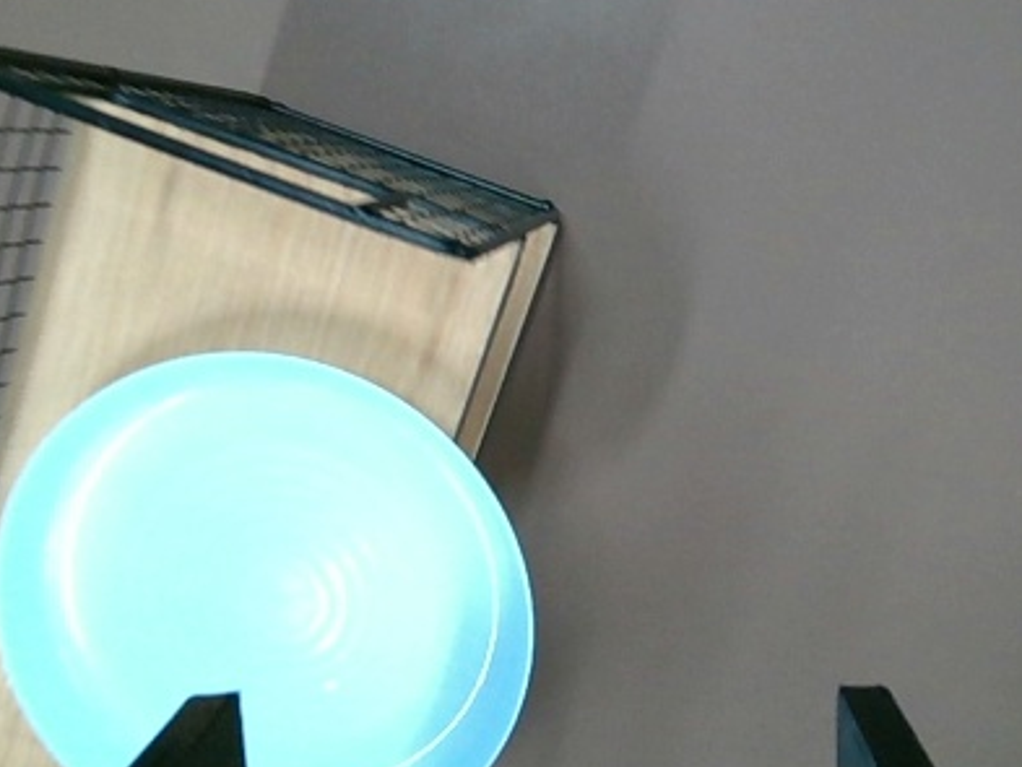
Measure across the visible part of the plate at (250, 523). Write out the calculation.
Real size ≈ 18.6 cm
Edges: (14, 491), (517, 716)
Apparent size = √((517 - 14)² + (716 - 491)²) = 551 px
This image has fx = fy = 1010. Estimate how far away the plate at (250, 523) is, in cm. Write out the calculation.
Distance = focal length × real size / apparent size = 1010 × 18.6 / 551 = 34.1 cm
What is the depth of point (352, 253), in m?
0.33
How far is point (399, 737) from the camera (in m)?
0.36
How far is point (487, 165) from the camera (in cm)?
48.6
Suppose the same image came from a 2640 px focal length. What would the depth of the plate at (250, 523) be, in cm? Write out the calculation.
Distance = focal length × real size / apparent size = 2640 × 18.6 / 551 = 89.1 cm
